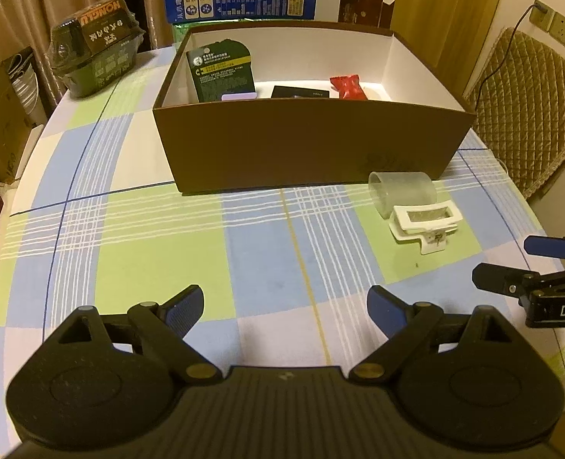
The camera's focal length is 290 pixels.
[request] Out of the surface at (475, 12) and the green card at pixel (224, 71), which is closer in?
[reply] The green card at pixel (224, 71)
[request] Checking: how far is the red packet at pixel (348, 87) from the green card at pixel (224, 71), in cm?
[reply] Approx. 19.5 cm
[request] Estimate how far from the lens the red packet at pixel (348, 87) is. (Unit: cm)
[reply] Approx. 40.7 cm
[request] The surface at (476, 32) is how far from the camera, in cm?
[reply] Approx. 61.3 cm
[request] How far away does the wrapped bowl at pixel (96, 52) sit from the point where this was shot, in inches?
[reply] Approx. 14.2 in
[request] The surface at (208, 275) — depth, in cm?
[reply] Approx. 26.3 cm
